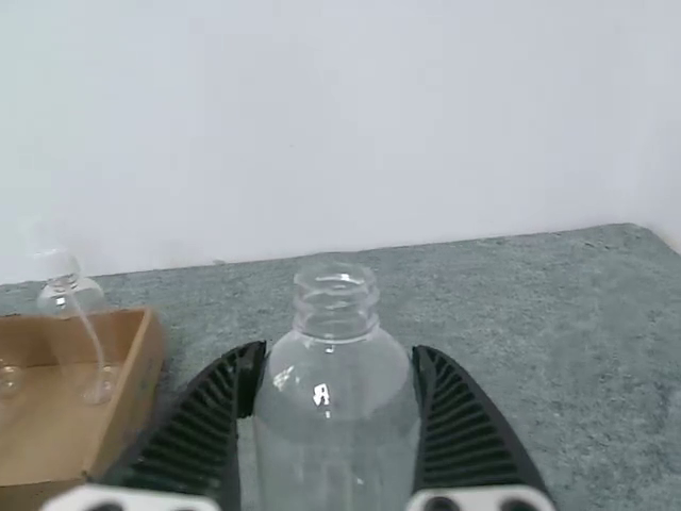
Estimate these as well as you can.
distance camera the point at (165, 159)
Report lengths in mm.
466 millimetres
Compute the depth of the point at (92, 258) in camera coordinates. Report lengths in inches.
19.6 inches
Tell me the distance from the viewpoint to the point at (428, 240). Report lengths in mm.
564 millimetres
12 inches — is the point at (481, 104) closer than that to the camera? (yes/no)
no
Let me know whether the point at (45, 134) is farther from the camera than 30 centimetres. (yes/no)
yes
